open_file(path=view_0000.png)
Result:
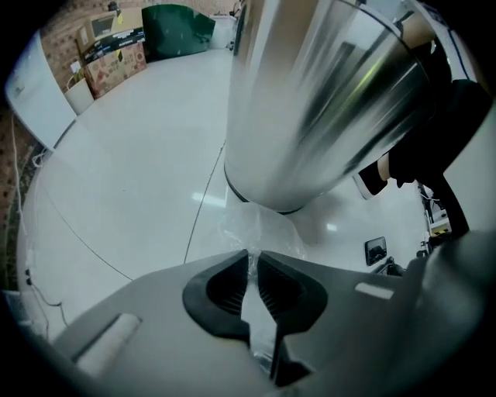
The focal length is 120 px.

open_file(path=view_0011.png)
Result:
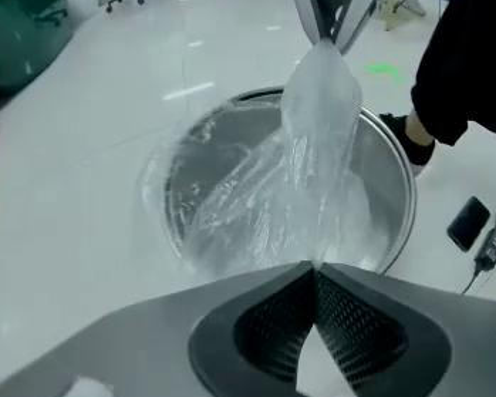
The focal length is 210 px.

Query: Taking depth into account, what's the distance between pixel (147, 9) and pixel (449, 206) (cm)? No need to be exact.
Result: About 228 centimeters.
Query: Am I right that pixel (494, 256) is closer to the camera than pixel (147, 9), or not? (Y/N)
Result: Y.
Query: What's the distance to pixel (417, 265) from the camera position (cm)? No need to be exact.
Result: About 39 centimeters.
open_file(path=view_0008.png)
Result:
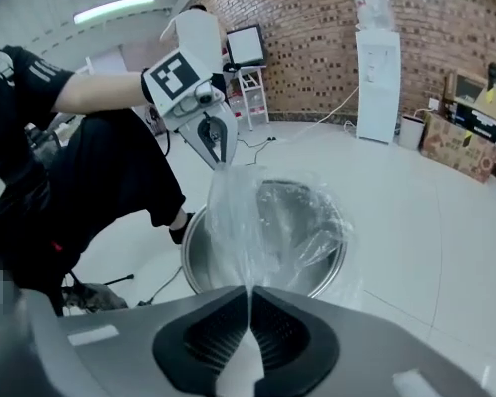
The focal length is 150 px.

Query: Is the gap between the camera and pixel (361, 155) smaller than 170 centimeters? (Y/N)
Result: Y.
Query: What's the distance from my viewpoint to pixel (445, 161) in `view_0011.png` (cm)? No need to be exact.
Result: About 45 centimeters.
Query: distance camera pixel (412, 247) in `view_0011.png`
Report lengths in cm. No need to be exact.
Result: About 40 centimeters.
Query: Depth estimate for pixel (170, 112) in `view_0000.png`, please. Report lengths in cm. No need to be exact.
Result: About 28 centimeters.
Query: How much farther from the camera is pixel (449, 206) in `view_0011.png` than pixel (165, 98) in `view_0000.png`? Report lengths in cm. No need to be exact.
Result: 12 centimeters.
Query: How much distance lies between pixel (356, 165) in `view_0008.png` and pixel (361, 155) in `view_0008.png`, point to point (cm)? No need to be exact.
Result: About 16 centimeters.
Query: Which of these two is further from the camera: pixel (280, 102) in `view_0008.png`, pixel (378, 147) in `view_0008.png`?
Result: Pixel (280, 102) in `view_0008.png`.
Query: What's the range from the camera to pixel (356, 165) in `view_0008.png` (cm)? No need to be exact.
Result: About 77 centimeters.
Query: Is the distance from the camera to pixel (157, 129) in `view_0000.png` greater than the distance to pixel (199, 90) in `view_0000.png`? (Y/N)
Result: N.
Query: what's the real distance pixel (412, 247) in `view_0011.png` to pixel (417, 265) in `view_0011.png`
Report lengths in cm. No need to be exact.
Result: About 4 centimeters.
